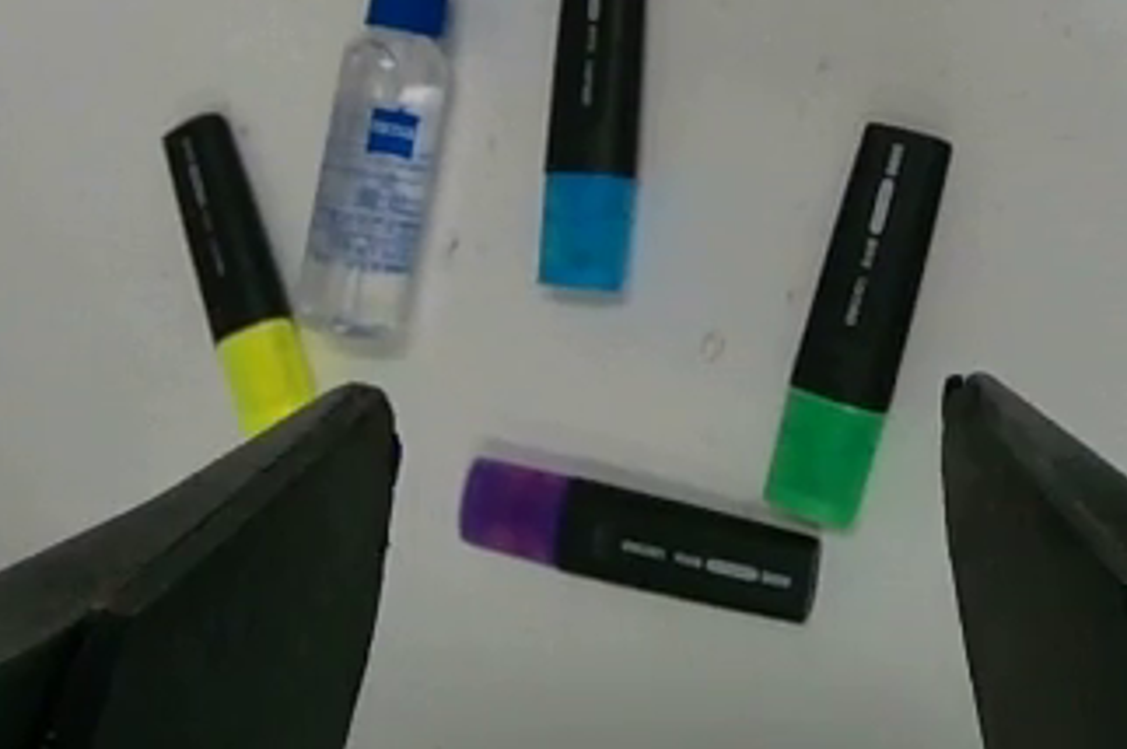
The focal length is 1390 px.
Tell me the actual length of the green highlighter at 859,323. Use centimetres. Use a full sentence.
Based on the photo, the length of the green highlighter at 859,323 is estimated at 10.5 centimetres.
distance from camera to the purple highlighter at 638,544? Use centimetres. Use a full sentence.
By my estimate, the purple highlighter at 638,544 is 37.9 centimetres from the camera.
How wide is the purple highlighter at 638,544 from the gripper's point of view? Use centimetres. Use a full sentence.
The width across the purple highlighter at 638,544 works out to 2.6 centimetres.
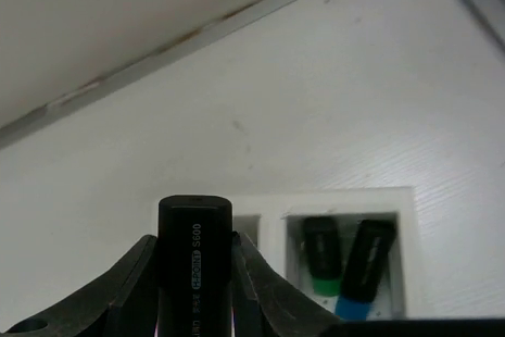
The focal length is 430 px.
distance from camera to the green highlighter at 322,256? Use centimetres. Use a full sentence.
By my estimate, the green highlighter at 322,256 is 29.9 centimetres from the camera.
